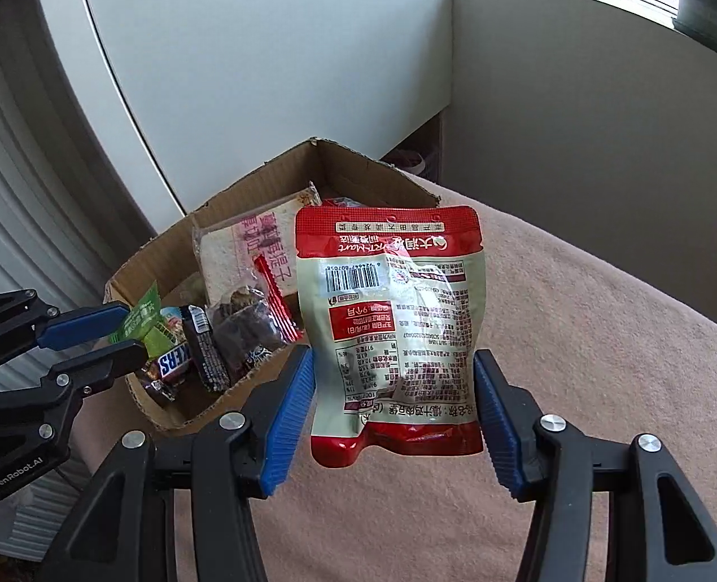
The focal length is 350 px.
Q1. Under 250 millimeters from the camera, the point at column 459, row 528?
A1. yes

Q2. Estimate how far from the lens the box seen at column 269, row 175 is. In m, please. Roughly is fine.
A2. 0.31 meters

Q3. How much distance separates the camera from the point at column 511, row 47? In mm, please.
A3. 494 millimeters

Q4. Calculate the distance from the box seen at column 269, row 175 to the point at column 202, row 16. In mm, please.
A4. 185 millimeters

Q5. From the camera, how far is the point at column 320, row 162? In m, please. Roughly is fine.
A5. 0.34 meters

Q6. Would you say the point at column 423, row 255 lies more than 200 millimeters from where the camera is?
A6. no

